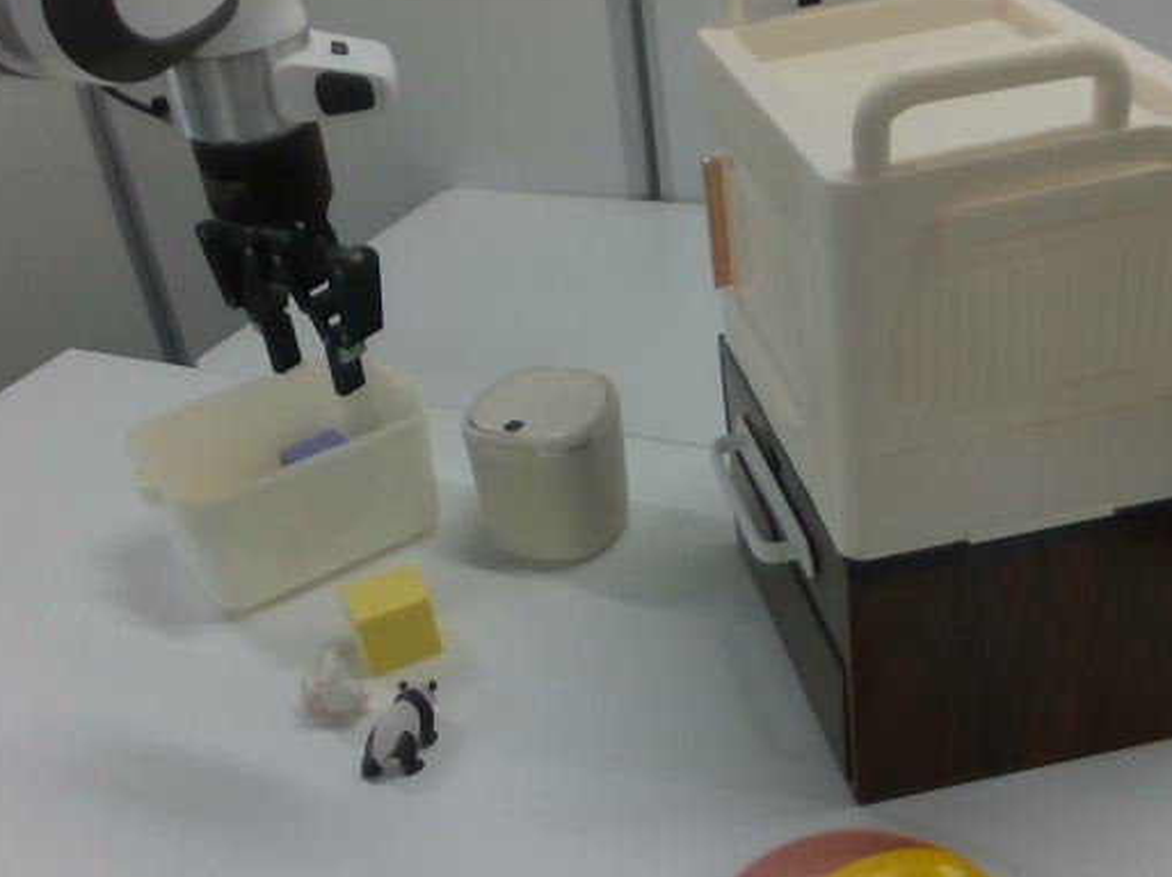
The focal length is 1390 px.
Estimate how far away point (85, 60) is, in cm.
67.3
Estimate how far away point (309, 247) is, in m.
0.830
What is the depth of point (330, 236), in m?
0.838
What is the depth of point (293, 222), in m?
0.819
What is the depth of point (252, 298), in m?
0.885
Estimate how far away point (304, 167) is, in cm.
80.9
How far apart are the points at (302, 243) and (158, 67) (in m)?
0.150
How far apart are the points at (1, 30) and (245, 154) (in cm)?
15.1
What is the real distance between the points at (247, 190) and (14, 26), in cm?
16.2
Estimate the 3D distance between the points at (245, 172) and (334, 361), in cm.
13.4
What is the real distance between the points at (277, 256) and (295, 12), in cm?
14.3
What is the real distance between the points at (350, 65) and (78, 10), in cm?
16.2
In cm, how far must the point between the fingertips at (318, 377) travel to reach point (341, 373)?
4.2
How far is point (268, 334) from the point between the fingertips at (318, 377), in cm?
4.3
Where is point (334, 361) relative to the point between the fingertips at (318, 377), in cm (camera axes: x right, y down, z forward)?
1.8, -0.6, -4.1
